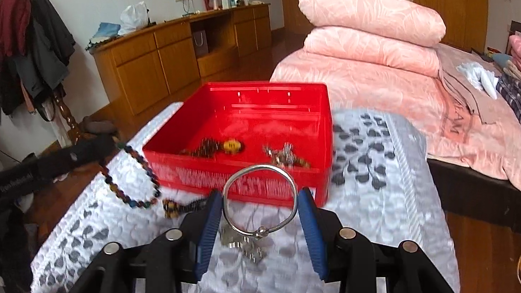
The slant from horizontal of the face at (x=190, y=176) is 88 deg.
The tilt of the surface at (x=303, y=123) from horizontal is 2 deg.
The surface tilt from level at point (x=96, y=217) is 0 deg.
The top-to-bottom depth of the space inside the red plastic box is 65 millimeters.
